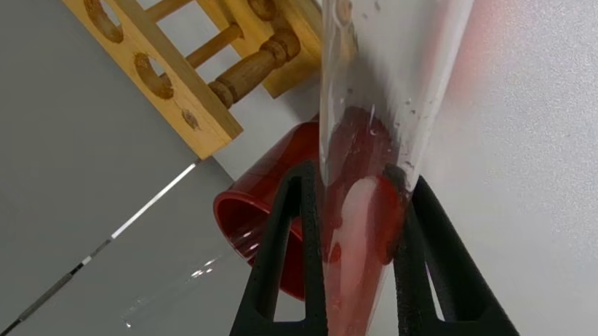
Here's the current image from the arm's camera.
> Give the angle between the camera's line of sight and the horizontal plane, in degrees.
approx. 30°
